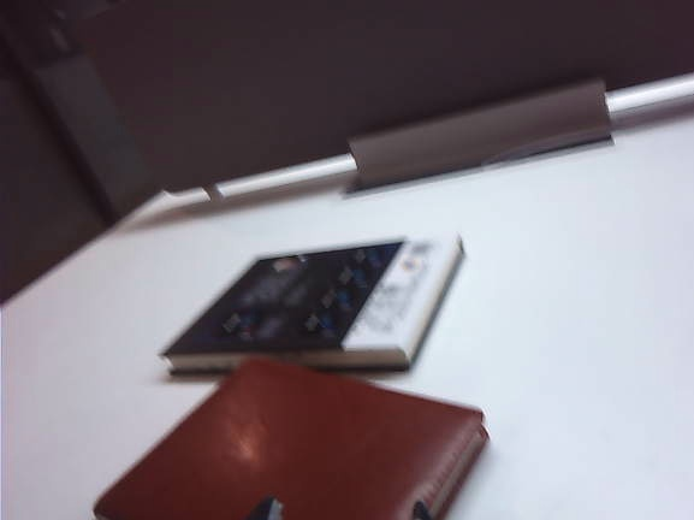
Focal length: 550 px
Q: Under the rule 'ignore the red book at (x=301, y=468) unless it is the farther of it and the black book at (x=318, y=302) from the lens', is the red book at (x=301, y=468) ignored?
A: Yes
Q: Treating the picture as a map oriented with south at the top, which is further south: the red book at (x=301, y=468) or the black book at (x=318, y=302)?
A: The black book
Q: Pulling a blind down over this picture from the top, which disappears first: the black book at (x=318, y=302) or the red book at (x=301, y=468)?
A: The black book
